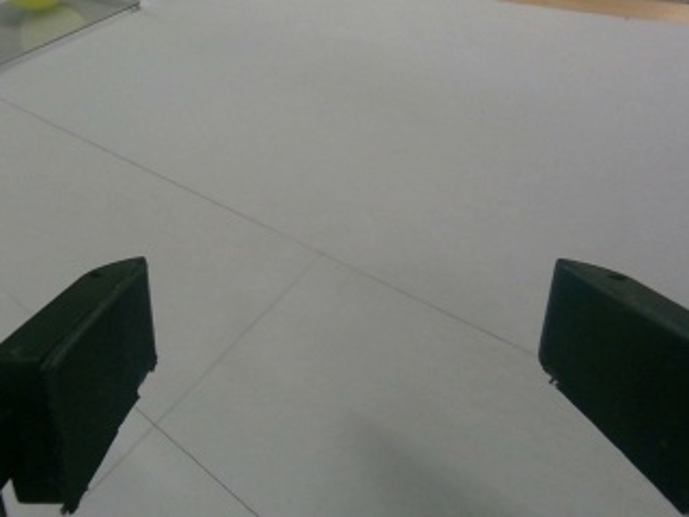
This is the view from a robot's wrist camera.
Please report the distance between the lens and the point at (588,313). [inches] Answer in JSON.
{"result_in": 3.5}

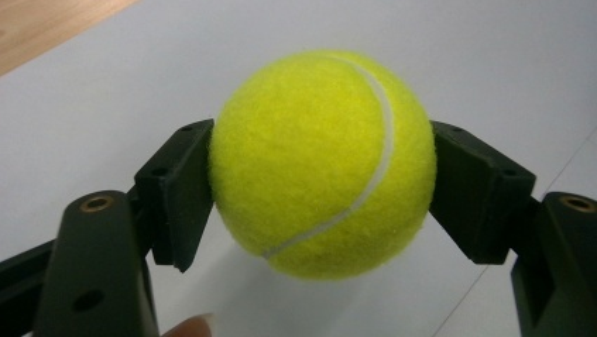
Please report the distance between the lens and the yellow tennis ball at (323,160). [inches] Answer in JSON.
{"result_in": 3.1}

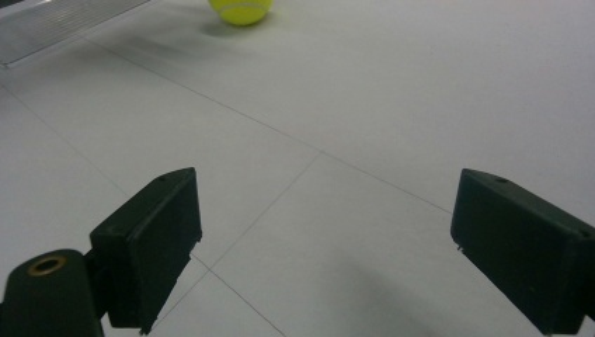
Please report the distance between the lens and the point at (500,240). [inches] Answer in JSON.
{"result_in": 3.1}

